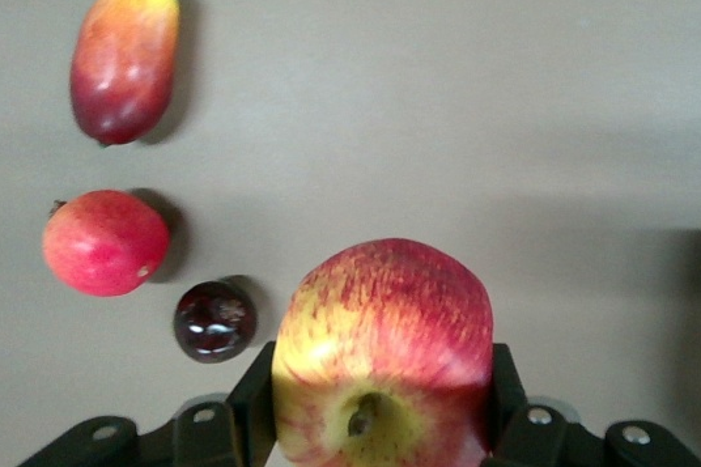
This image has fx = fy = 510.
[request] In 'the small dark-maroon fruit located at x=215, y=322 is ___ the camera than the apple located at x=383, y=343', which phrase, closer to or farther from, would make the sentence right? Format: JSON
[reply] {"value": "farther from"}
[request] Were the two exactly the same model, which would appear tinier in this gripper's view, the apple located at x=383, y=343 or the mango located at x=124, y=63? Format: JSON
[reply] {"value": "the mango"}
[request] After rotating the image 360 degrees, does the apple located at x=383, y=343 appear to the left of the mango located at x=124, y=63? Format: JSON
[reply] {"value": "no"}
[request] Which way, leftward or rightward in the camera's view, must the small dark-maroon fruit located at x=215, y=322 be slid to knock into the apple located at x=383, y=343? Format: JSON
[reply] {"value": "rightward"}
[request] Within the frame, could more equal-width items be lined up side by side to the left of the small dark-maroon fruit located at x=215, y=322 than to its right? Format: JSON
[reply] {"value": "no"}
